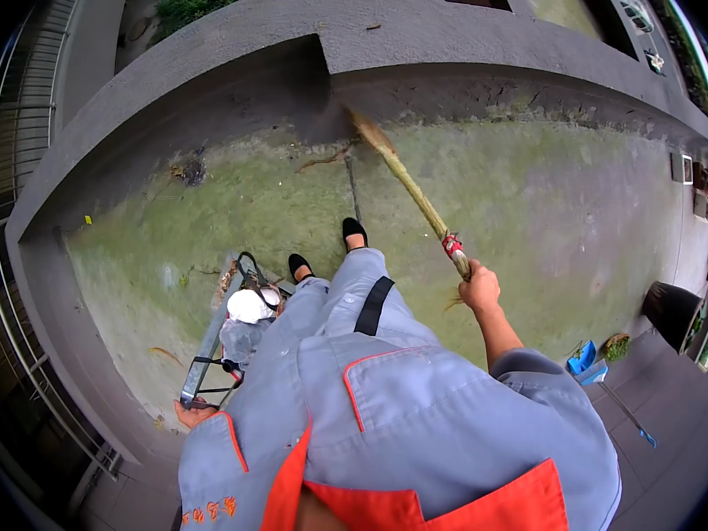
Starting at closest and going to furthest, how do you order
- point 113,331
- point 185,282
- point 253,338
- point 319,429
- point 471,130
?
point 319,429
point 253,338
point 471,130
point 185,282
point 113,331

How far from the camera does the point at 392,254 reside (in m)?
1.189

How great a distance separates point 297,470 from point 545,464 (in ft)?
0.503

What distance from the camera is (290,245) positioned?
3.877 ft

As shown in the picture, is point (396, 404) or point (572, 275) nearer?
point (396, 404)

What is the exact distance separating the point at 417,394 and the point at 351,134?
3.423ft

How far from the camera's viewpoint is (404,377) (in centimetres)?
19.2

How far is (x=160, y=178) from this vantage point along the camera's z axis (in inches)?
42.80

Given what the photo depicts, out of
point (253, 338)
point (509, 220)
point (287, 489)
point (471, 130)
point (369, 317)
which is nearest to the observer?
point (287, 489)

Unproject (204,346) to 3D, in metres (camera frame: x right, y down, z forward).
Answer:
(-0.369, 0.201, 0.580)

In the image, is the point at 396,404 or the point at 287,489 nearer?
the point at 287,489

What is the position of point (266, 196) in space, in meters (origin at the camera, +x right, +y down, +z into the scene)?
(-0.380, -0.299, 1.115)

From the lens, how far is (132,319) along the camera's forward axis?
1337 millimetres

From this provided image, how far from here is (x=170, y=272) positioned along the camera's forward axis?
1.227m

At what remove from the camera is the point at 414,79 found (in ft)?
2.445

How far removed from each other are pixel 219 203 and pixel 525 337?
1.833 metres

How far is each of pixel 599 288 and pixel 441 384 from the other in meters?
1.911

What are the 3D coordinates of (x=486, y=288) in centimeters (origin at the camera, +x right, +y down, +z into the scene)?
(24.0, 4.1, 45.1)

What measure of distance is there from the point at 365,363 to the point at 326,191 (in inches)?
38.62

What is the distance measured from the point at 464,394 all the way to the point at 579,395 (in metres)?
0.104

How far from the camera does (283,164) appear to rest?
3.513 feet

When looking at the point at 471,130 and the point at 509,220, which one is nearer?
the point at 471,130

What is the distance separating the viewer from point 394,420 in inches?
6.68
